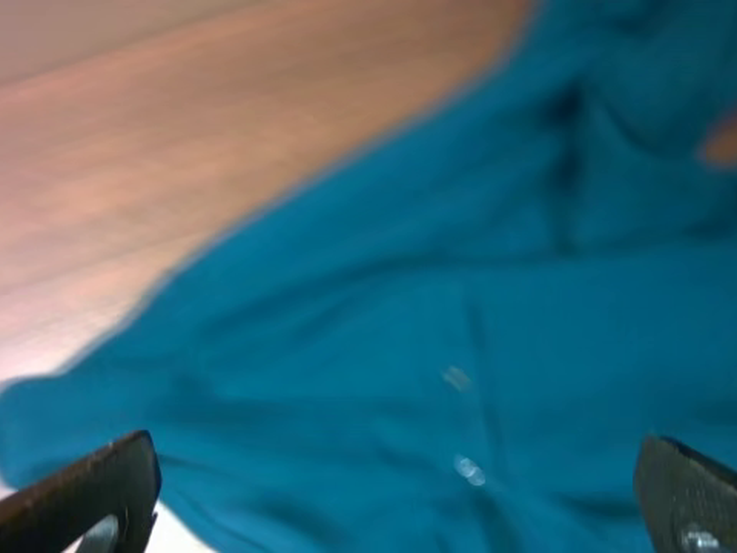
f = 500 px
the spot at pixel [330, 469] z-depth (cm): 33
depth of the spot at pixel [700, 94] (cm): 34
distance from the spot at pixel [733, 119] to the spot at pixel [223, 284] (cm): 40
depth to the spot at pixel [700, 232] (cm): 31
which nearer the spot at pixel [733, 119] vs the spot at pixel [465, 60]: spot at pixel [733, 119]
depth of the spot at pixel [212, 52] (cm): 48
true distance the spot at pixel [700, 94] to the spot at pixel [700, 232] (cm): 11
depth reading for the spot at pixel [223, 284] (cm): 38
